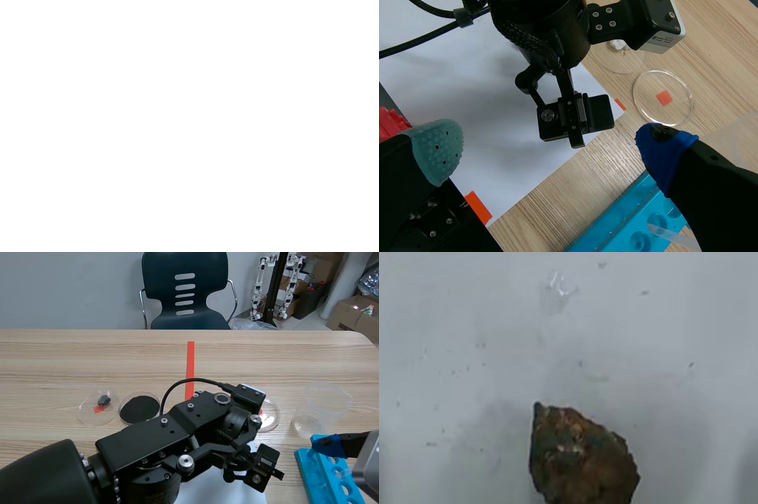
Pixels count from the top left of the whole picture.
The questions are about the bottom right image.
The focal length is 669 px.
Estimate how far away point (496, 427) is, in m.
0.132
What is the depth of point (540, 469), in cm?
11.9
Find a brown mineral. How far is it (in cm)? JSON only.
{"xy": [582, 471], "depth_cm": 11.4}
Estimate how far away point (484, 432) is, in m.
0.132
